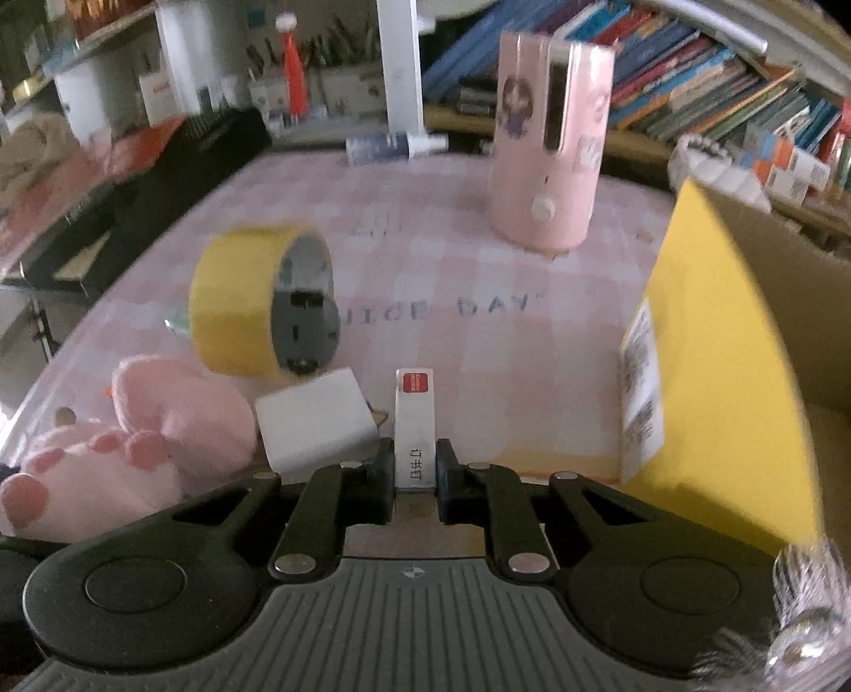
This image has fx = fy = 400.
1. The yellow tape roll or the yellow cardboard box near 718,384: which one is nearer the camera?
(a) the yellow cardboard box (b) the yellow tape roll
(a) the yellow cardboard box
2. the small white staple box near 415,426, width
1.3 cm
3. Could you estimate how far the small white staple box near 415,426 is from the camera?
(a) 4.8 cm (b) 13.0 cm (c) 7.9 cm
(b) 13.0 cm
